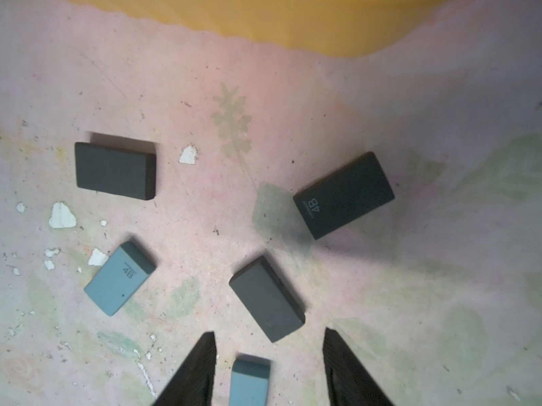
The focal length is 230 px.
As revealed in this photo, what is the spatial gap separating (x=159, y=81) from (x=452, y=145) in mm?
156

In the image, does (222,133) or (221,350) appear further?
(221,350)

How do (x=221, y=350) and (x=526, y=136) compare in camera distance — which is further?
(x=221, y=350)

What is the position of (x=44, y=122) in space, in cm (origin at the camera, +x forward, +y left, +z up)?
(13.9, 14.2, 4.7)

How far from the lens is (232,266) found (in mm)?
141

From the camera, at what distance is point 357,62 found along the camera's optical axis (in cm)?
11.4

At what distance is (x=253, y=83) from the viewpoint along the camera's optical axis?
12.1 centimetres

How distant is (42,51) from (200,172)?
0.113 meters

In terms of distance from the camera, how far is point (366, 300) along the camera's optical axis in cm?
13.5

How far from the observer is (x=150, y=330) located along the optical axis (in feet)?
0.515

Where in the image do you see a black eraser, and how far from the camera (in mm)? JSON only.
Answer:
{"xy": [266, 303], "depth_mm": 132}

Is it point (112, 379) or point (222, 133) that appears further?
point (112, 379)

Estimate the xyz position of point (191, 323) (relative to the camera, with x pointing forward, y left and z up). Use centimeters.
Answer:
(15.2, 5.4, -7.7)

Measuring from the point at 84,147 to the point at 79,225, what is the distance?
54mm

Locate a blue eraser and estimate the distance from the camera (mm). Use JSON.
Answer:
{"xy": [249, 381], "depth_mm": 143}

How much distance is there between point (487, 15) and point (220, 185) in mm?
144

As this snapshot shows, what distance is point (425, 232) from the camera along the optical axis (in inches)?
4.91

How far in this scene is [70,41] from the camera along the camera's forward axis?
0.421ft

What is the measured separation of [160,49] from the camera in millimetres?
124
